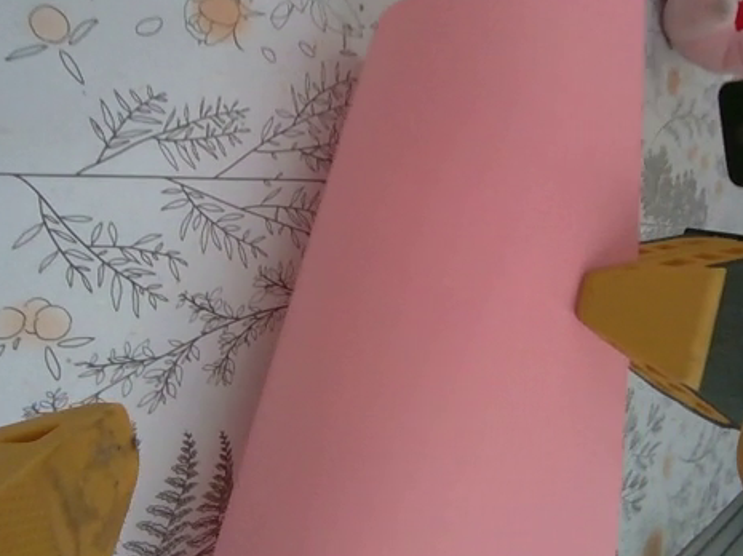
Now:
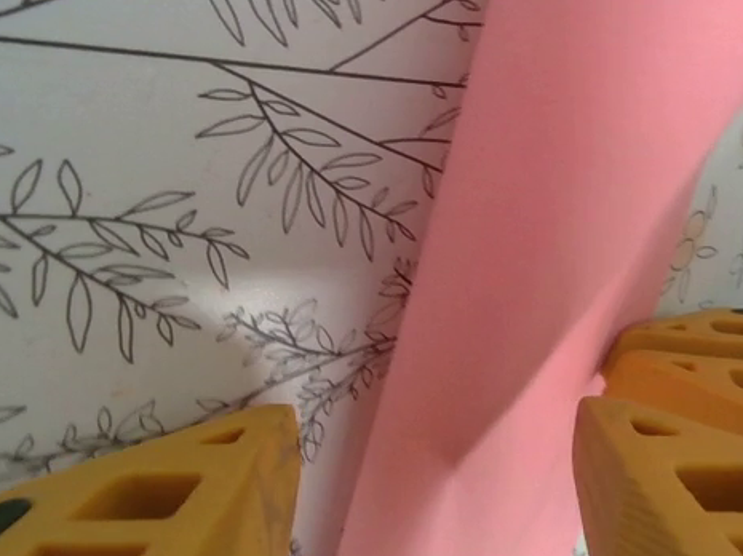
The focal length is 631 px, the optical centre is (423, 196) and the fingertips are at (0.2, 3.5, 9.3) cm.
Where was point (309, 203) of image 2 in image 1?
[212, 238]
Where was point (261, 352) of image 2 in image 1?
[197, 315]
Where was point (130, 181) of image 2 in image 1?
[135, 230]
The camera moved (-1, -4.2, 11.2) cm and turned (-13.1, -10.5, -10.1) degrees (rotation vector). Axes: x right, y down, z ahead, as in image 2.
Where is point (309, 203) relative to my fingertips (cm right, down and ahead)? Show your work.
In image 1: (212, 238)
Lens distortion: small
Corrected for the turn = (212, 238) rotated by (13.1, 10.5, 10.1) degrees = (341, 67)
Shift in y = 67 - 203 = -136 px
Pixels from centre = 67 - 196 = -129 px
Depth = (focal length × move down - pixels from centre × move ahead) / shift = (631 × (-4.2) - (-129) × 11.2) / (-136) = (-2650.2 - (-1444.8)) / (-136) = -1205.4 / (-136) = 8.9 cm
Right of the camera = (x - centre x) × depth / focal length = (309 - 423) × 8.9 / 631 = -1.6 cm
Down from the camera = (y - centre y) × depth / focal length = (203 - 196) × 8.9 / 631 = 0.1 cm
From the fingertips = (right, down, depth) - fingertips = (-1.6, 0.1, 8.9) - (0.2, 3.5, 9.3) = (-1.8, -3.4, -0.4) cm
Would closing now pinch that exact spot? no
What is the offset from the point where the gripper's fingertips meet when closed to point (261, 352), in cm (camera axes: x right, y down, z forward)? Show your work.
In image 1: (197, 315)
Lens distortion: small
Corrected for the turn = (197, 315) rotated by (13.1, 10.5, 10.1) degrees = (318, 138)
Shift in y = 138 - 352 = -214 px
Pixels from centre = 138 - 196 = -58 px
Depth = (focal length × move down - pixels from centre × move ahead) / shift = (631 × (-4.2) - (-58) × 11.2) / (-214) = (-2650.2 - (-649.6)) / (-214) = -2000.6 / (-214) = 9.3 cm
Right of the camera = (x - centre x) × depth / focal length = (261 - 423) × 9.3 / 631 = -2.4 cm
Down from the camera = (y - centre y) × depth / focal length = (352 - 196) × 9.3 / 631 = 2.3 cm
From the fingertips = (right, down, depth) - fingertips = (-2.4, 2.3, 9.3) - (0.2, 3.5, 9.3) = (-2.6, -1.2, 0.0) cm
Would closing now pinch that exact spot? maybe
